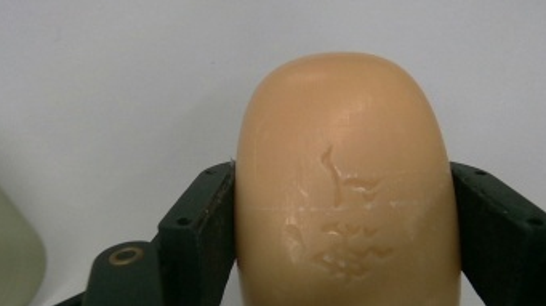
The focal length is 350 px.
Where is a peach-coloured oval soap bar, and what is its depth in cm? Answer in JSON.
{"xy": [348, 247], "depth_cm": 7.4}
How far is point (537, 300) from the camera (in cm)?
6.9
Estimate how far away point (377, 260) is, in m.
0.074
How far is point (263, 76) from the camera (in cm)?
17.0
